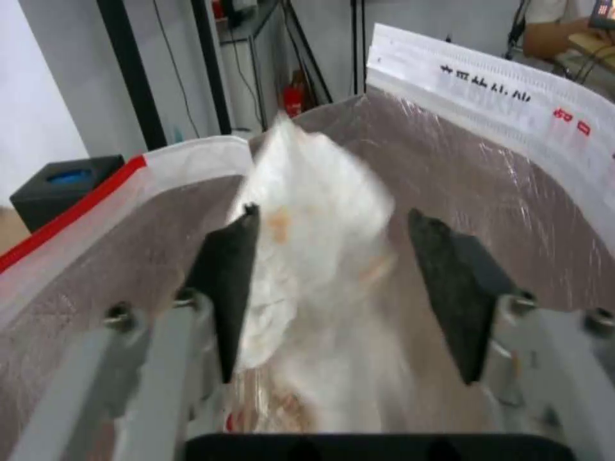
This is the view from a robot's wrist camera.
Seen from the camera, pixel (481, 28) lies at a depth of 99.6 in.
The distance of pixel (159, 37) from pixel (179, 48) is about 4.1 in.
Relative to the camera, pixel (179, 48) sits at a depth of 43.9 in.
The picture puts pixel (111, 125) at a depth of 32.8 in.
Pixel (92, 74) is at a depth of 30.3 in.
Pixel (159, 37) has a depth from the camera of 40.0 in.
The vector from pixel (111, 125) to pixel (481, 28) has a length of 109.4 in.
